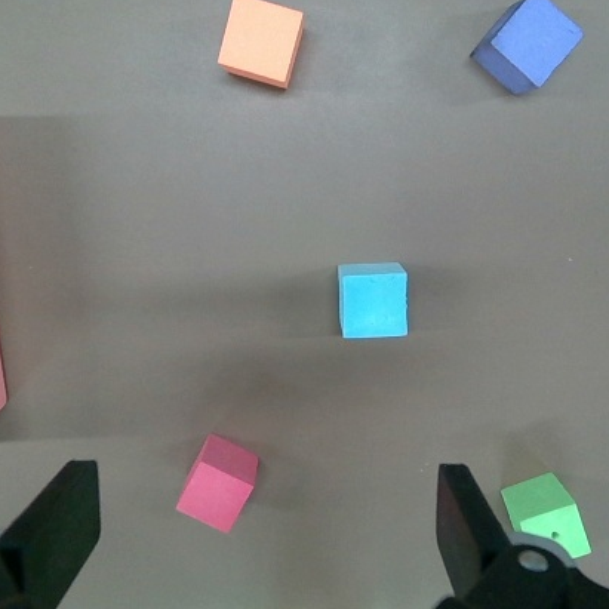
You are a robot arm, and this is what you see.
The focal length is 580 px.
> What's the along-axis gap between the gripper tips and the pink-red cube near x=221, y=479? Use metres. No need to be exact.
About 0.38 m along the axis.
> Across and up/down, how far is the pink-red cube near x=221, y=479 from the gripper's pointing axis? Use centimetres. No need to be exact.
The gripper should go 7 cm to the left and 19 cm down.
